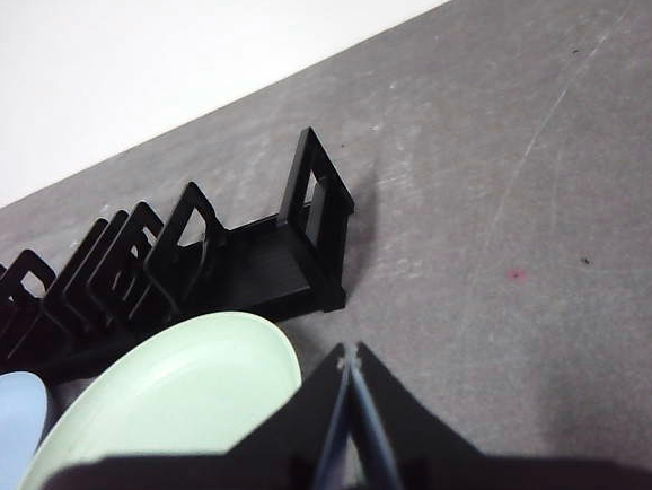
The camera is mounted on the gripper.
According to the wrist camera, the green plate at 174,407 sits relative to the claw's center line at 12.3 cm down.
Centering the tool tip on the blue plate at 5,428 calls for a sideways translation of 27.2 cm to the left.
The blue plate at 5,428 lies ahead of the gripper tips, along the gripper axis, by 21.1 cm.
Seen from the wrist camera, the green plate at 174,407 is offset from the fingertips by 10.6 cm to the left.
The axial distance from the jaws to the green plate at 174,407 is 14.0 cm.
